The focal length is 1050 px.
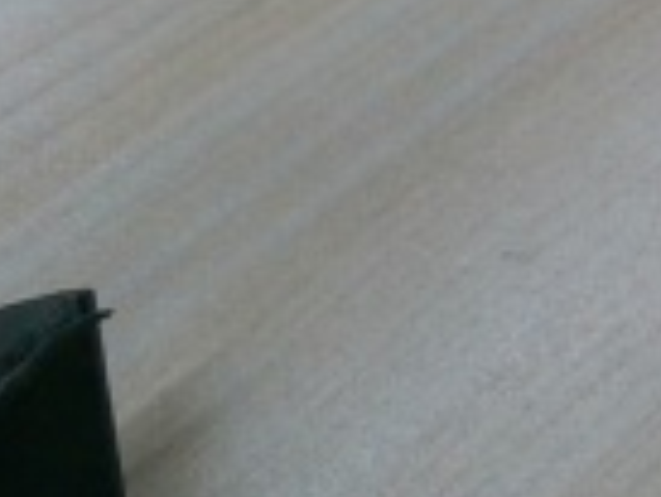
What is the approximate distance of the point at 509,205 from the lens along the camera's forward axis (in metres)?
0.119

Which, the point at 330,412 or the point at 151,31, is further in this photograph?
the point at 151,31

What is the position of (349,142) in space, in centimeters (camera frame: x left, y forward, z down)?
(-0.3, 12.6, -1.3)

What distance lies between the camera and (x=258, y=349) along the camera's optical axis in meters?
0.116

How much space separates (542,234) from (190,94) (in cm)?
4.7

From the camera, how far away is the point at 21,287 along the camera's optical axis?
124 mm

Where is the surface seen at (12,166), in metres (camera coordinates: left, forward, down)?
(0.036, 0.132, -0.010)

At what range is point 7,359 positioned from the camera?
80 millimetres

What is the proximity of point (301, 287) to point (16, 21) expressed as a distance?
0.055 meters

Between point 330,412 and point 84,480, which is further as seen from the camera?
point 330,412

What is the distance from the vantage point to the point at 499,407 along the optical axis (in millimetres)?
108

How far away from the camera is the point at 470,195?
0.120 meters

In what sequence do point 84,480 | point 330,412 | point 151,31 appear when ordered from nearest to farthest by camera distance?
point 84,480
point 330,412
point 151,31

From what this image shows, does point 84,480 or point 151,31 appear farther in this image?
point 151,31

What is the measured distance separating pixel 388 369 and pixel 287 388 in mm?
11

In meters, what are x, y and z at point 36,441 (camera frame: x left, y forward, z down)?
(0.020, 0.080, 0.014)

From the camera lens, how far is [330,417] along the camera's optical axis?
111mm

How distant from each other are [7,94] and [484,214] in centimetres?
6.1

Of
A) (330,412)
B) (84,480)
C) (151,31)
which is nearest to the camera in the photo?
(84,480)

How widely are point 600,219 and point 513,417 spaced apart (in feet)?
0.083

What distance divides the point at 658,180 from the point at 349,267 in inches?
1.45

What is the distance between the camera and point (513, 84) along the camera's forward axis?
0.415 ft

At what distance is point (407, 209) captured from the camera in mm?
121
